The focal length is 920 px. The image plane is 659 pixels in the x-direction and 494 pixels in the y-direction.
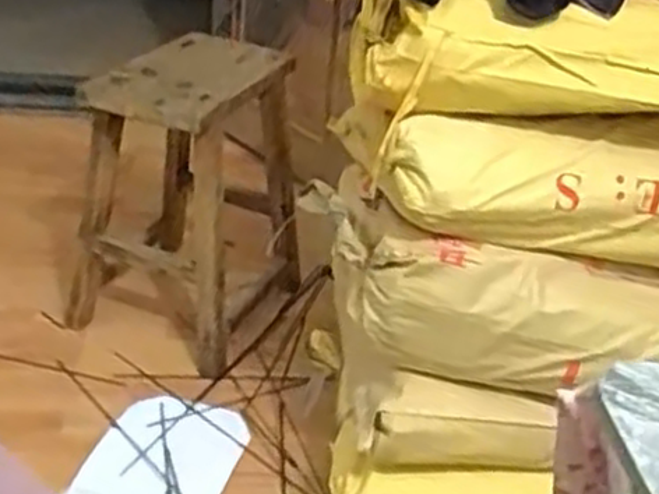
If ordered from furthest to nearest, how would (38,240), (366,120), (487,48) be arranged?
(38,240)
(366,120)
(487,48)

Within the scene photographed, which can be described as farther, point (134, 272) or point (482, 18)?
point (134, 272)

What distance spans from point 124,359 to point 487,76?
1.075 metres

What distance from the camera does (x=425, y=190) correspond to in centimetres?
113.2

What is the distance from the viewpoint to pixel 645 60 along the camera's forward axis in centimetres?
112.2

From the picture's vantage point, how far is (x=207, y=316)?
182.3 cm

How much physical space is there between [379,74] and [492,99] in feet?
0.495

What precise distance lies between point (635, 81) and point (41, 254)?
1685 mm

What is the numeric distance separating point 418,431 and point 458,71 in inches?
19.09

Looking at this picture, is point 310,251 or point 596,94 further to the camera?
point 310,251

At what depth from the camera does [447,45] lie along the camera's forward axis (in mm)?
1115

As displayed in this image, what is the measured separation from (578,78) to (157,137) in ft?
5.197

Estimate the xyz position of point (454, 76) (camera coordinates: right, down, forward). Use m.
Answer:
(0.155, -0.211, 1.120)

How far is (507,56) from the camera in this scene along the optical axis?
1126mm

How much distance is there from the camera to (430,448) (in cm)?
126.1

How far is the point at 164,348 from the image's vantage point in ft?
6.219

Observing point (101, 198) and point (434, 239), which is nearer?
point (434, 239)

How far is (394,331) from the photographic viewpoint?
4.015ft

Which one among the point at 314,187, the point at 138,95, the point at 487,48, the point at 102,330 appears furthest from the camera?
the point at 102,330

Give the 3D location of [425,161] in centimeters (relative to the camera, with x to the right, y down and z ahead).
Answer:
(12.0, -10.7, 113.2)

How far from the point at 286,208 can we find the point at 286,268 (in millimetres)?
282

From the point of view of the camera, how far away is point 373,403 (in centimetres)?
128.3

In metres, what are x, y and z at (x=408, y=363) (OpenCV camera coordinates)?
(0.112, 0.161, 1.277)
